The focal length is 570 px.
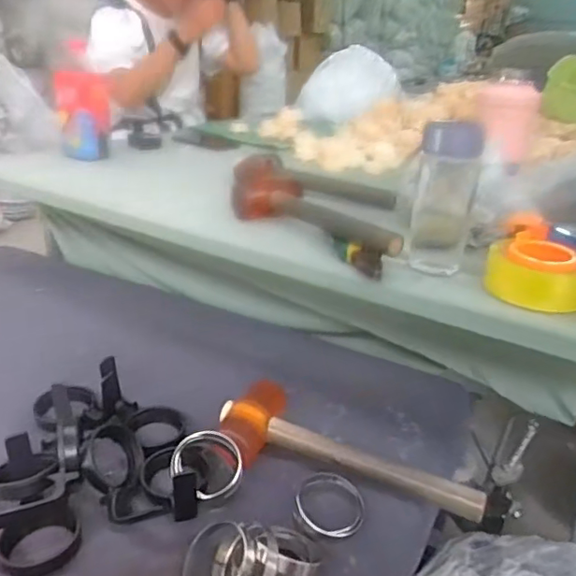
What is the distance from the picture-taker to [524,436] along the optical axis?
0.856m

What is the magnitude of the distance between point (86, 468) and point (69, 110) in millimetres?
742

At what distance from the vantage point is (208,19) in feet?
4.434

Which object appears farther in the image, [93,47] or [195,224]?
[93,47]

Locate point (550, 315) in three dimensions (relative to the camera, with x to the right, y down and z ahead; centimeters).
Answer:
(26.9, 2.8, 58.2)

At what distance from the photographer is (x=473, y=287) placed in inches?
25.92

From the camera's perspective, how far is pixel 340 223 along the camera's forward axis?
2.346 ft

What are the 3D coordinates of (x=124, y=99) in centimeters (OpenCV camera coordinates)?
(-42.2, -48.7, 146.7)

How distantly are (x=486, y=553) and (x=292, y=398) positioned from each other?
312 mm

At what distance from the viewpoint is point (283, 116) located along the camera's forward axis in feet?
5.075

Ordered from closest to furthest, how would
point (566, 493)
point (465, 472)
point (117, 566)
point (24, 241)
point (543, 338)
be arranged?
1. point (117, 566)
2. point (543, 338)
3. point (465, 472)
4. point (566, 493)
5. point (24, 241)

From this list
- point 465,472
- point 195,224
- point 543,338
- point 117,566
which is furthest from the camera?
point 195,224

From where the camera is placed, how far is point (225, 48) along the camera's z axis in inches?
63.74

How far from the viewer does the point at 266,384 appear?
712 mm

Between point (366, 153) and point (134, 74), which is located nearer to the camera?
point (366, 153)

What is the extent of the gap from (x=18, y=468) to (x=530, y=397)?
0.636m

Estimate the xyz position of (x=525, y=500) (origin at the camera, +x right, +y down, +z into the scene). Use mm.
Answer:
(578, 517, 1379)

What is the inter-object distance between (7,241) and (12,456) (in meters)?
2.053

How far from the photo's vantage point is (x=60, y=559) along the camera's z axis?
0.520 m

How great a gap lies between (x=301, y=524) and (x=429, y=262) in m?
0.332

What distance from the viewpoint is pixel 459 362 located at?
812 millimetres

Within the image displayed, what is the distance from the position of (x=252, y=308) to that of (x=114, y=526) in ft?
1.698

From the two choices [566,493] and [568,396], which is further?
[566,493]
